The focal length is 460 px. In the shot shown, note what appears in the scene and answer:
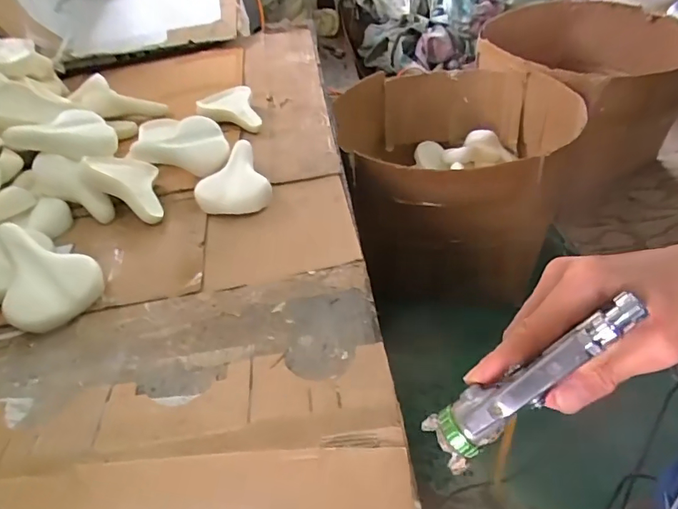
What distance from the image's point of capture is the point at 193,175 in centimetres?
140.3

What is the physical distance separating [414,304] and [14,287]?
1.251 m

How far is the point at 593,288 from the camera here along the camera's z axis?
246mm

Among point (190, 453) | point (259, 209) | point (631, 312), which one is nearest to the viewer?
point (631, 312)

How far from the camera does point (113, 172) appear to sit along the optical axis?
1.264 metres

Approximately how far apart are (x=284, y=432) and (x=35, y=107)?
4.331 feet

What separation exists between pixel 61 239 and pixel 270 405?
0.844 m

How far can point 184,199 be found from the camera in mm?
1345

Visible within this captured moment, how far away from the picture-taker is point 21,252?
1.017m

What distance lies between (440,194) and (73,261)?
1003 mm

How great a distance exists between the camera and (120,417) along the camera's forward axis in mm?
777

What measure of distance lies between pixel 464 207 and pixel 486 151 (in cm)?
68.2

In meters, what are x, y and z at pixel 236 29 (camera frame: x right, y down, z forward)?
(-0.499, -1.101, 2.292)

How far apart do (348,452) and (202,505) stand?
20.5 centimetres

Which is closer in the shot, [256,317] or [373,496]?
[373,496]

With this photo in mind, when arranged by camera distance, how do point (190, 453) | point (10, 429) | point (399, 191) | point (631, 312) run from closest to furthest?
point (631, 312)
point (190, 453)
point (10, 429)
point (399, 191)

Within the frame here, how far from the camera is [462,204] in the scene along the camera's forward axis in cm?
146.6

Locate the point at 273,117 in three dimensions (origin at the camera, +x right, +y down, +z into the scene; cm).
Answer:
(-22.5, -47.0, 160.3)

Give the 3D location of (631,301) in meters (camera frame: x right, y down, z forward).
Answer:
(0.148, 0.024, 0.231)

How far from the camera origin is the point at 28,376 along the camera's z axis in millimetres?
892

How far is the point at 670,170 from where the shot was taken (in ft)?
7.710

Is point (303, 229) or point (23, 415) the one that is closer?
point (23, 415)

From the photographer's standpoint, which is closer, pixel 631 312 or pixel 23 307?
pixel 631 312
